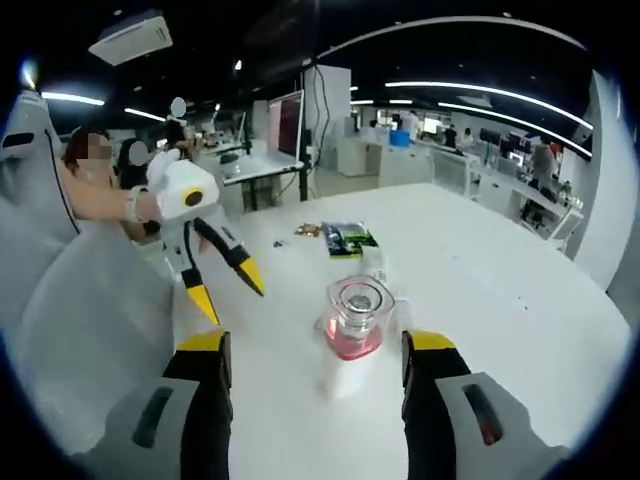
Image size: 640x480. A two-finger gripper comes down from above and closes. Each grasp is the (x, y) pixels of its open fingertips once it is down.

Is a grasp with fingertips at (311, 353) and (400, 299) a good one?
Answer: Yes

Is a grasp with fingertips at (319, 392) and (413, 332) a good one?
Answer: No

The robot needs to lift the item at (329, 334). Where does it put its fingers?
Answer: [[311, 313], [403, 328]]

